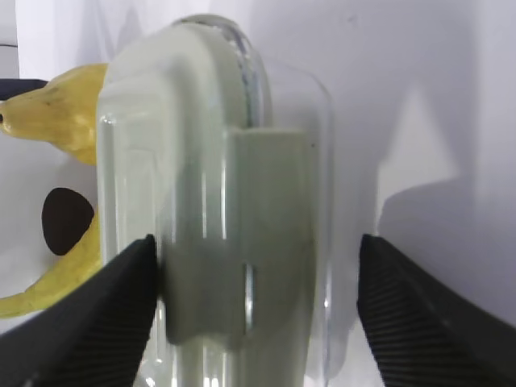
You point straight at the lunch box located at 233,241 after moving 0.006 meters to the left and 0.018 meters up.
